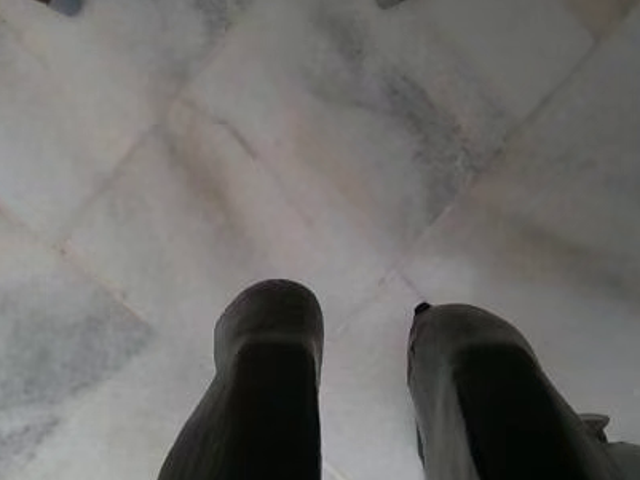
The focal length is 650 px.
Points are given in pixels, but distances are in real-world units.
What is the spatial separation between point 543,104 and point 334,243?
0.798 ft

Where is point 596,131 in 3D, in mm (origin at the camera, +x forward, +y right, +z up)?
(641, 266, 104)

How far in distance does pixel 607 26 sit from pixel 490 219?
0.216 metres

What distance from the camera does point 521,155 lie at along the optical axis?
25.35 inches

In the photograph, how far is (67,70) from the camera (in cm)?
66.9

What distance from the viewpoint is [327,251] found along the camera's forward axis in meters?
0.653

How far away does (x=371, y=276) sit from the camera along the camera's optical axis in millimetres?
650

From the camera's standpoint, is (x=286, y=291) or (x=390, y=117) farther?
(x=390, y=117)

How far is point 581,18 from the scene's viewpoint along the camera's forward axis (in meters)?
0.643

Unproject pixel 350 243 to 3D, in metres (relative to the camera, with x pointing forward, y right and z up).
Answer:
(0.652, 0.029, -0.004)

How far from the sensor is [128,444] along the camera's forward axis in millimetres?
660

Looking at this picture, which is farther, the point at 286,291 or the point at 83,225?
the point at 83,225

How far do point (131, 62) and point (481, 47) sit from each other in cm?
34.9

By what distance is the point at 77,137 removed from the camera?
66.6 cm

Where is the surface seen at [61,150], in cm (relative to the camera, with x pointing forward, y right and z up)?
(66.6, -26.4, 9.1)

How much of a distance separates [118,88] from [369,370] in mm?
379

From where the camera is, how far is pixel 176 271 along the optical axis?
66.0 centimetres

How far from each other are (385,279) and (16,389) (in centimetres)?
39.3

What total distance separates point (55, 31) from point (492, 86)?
44.4 cm

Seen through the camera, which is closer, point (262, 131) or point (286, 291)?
point (286, 291)

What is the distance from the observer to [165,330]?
0.659 metres
